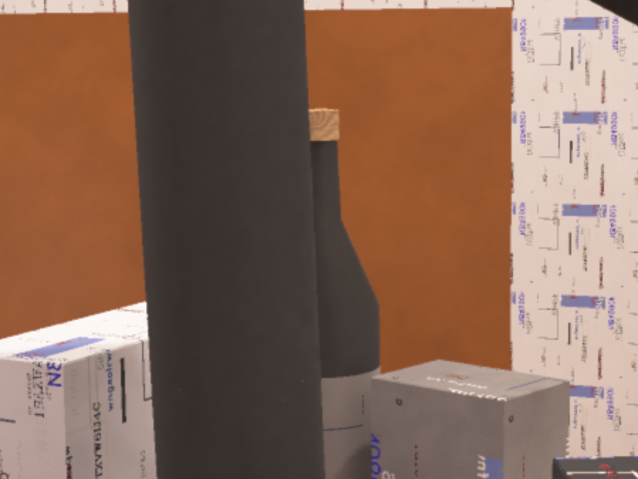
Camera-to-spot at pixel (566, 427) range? 86 cm.
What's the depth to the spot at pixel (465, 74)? 107 cm.
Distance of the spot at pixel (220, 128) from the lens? 55 cm.
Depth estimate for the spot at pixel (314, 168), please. 89 cm.
